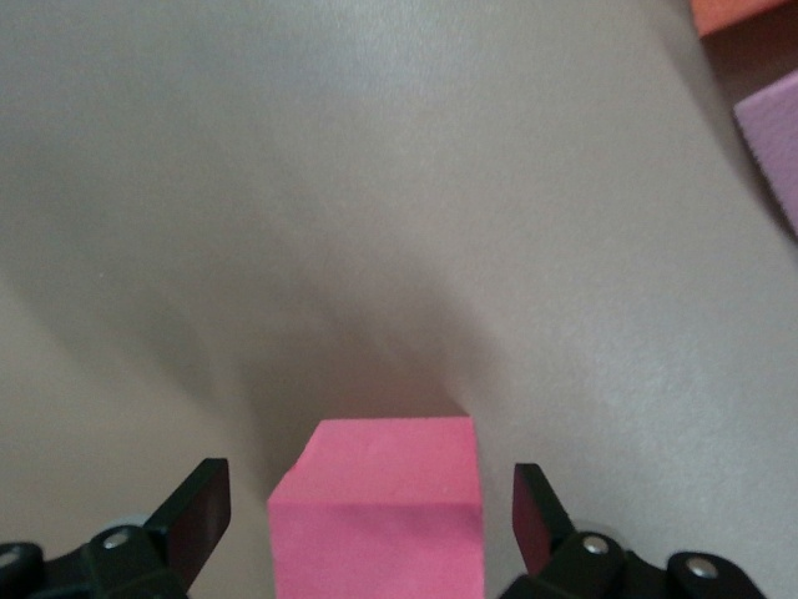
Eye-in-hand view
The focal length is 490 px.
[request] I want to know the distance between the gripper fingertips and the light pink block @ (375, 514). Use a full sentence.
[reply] The straight-line distance between the gripper tips and the light pink block @ (375, 514) is 1.5 inches.
